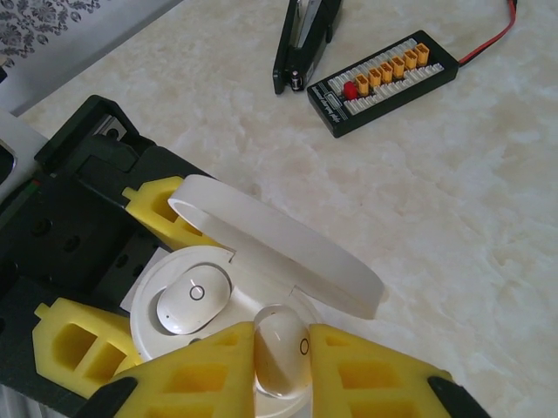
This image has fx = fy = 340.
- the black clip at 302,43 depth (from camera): 0.397 meters
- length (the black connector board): 0.145 meters
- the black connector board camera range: 0.355 meters
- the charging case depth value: 0.076 meters
